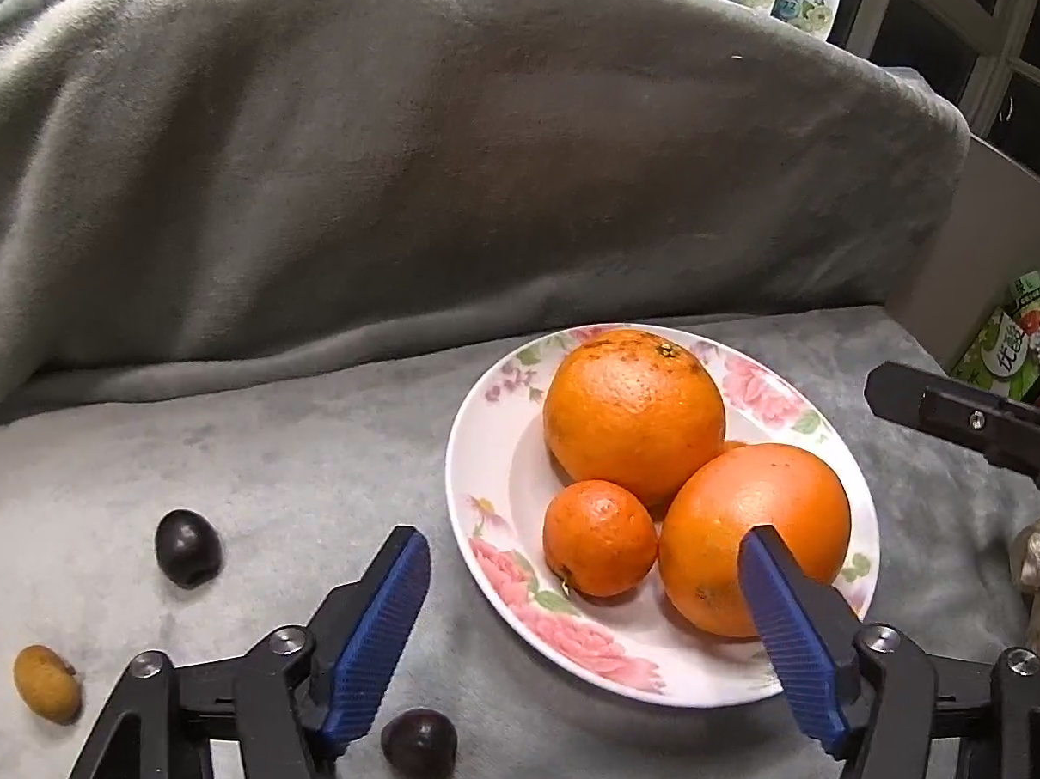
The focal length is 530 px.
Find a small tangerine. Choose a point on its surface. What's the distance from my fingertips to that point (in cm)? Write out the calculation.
Where the fingertips would meet: pixel (584, 531), depth ≈ 13.1 cm
Small tangerine: pixel (599, 537), depth ≈ 16.4 cm
Forward = object depth - fingertip depth = 16.4 - 13.1 = 3.3 cm
Right of the fingertips ≈ 0.5 cm
Down from the fingertips ≈ 1.1 cm
Distance = √(forward² + right² + down²) = √(3.3² + 0.5² + 1.1²) = 3.5 cm
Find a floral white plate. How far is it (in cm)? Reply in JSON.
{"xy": [478, 459], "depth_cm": 19.2}
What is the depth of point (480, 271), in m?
0.257
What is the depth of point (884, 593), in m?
0.205
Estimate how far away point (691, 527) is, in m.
0.159
